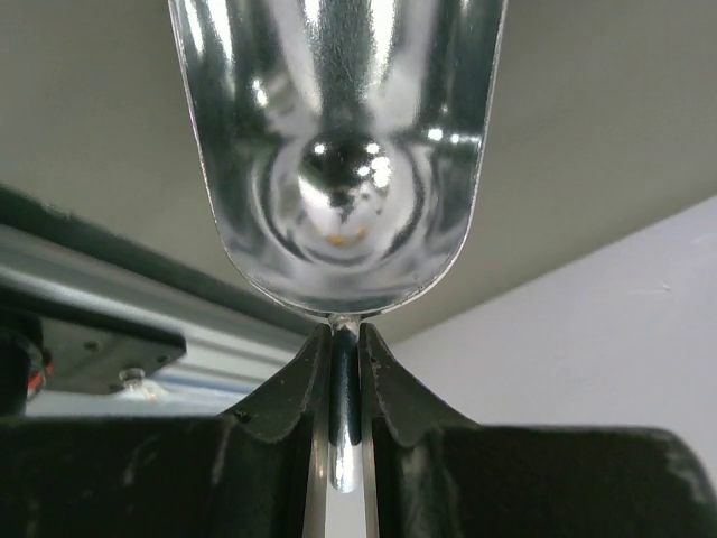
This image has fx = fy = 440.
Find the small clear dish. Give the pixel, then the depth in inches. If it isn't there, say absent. absent
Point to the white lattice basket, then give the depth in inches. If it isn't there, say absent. absent
